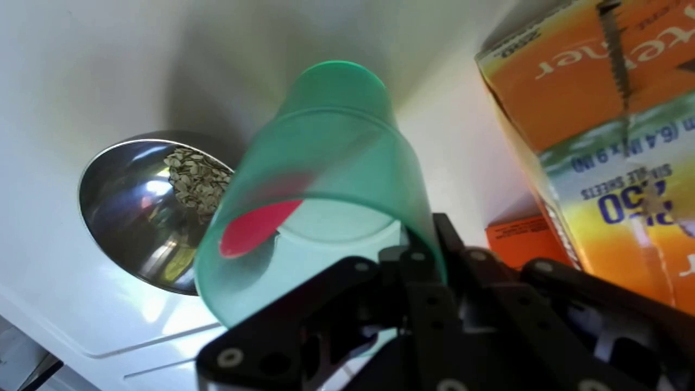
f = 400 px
Q: Which sits in front relative to the camera, the surface at (x=601, y=212) or the surface at (x=428, y=321)?
[A] the surface at (x=428, y=321) [B] the surface at (x=601, y=212)
A: [A]
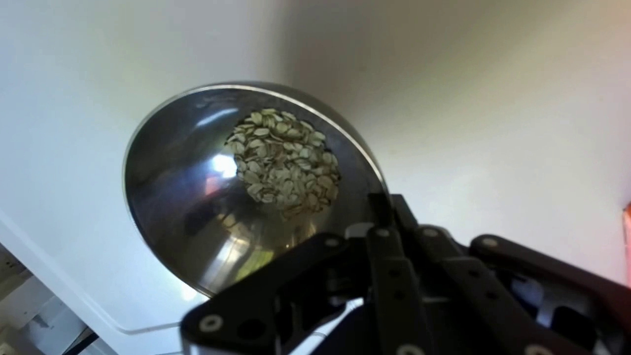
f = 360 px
Q: Which sits in front relative to the camera, the surface at (x=71, y=27) or the surface at (x=499, y=16)?
[A] the surface at (x=499, y=16) [B] the surface at (x=71, y=27)
A: [A]
